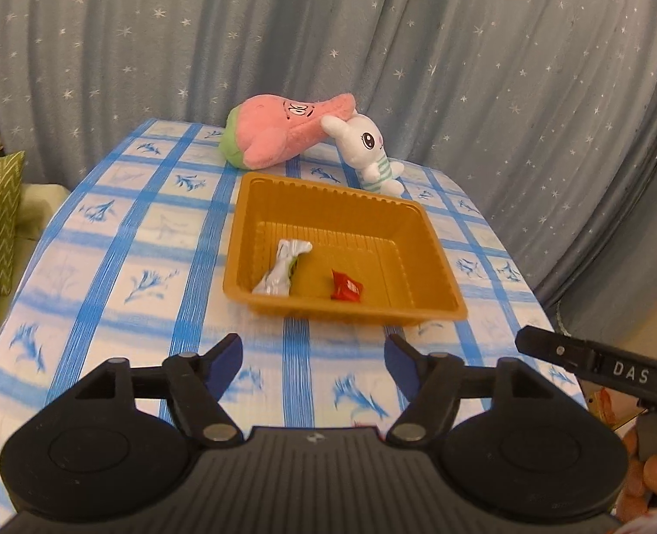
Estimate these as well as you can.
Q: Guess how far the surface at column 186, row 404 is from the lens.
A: approx. 6.8 cm
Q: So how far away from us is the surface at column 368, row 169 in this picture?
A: approx. 53.5 cm
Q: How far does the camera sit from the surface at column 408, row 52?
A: approx. 61.9 cm
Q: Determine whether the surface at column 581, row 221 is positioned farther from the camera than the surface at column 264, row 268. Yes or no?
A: yes
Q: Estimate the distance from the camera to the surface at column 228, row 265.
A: approx. 29.9 cm
